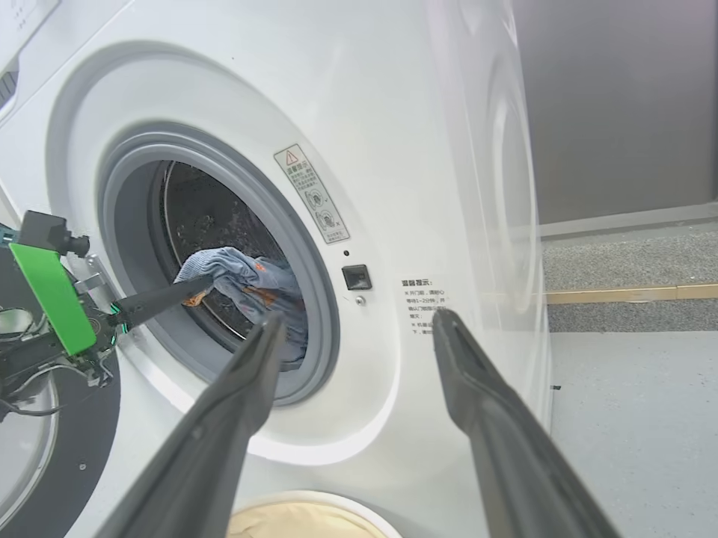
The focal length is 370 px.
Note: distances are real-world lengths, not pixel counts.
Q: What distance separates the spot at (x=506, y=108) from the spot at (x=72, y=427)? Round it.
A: Looks like 63 cm.
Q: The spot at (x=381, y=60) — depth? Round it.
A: Around 21 cm.
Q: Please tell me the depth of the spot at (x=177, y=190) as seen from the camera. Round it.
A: It's about 52 cm away.
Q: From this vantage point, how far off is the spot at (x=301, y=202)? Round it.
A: The spot at (x=301, y=202) sits about 30 cm away.
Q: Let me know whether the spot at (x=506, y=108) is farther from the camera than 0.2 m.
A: Yes
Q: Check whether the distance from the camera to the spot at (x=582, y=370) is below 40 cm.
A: No
